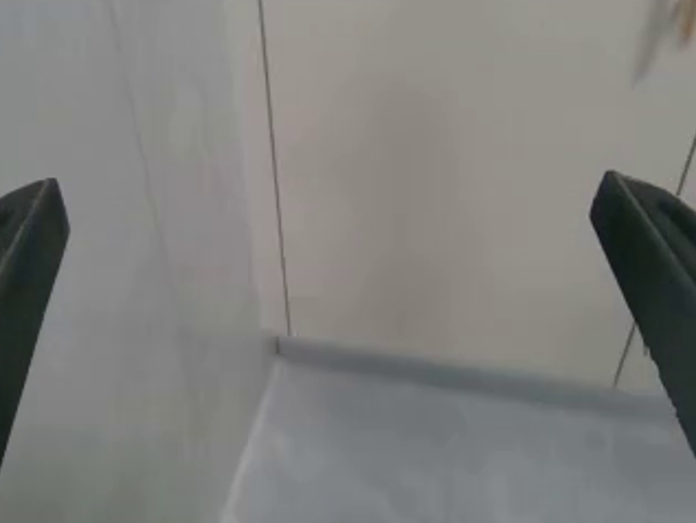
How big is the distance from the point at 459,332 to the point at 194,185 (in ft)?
1.302

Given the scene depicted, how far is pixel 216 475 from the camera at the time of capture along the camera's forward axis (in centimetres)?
83.0

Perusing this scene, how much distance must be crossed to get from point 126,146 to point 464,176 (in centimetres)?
36.4

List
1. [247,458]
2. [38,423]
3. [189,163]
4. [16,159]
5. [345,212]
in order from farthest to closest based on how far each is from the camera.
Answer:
[247,458] → [345,212] → [189,163] → [38,423] → [16,159]

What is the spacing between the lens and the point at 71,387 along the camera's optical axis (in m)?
0.470

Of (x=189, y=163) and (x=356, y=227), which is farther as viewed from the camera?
(x=356, y=227)

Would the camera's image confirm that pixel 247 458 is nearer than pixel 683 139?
No

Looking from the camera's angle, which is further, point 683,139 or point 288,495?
point 288,495

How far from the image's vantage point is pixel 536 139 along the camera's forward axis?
0.694 m

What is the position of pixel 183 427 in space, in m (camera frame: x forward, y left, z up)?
(0.704, 0.165, -0.164)

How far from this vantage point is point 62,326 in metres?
0.443

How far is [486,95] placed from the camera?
673 millimetres

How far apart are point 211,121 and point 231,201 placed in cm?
11.3

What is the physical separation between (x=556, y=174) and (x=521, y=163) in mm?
36

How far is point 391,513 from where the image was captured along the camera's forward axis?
0.896 m

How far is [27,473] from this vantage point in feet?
1.416

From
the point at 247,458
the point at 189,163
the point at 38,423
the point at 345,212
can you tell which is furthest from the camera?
the point at 247,458

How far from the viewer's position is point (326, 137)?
734mm

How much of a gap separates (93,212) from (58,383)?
114 mm

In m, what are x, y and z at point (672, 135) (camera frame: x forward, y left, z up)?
(0.670, -0.292, 0.115)

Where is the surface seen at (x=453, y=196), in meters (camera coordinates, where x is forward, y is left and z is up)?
(0.755, -0.107, 0.068)

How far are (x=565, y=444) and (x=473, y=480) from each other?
0.452ft

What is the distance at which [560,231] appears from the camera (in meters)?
0.761
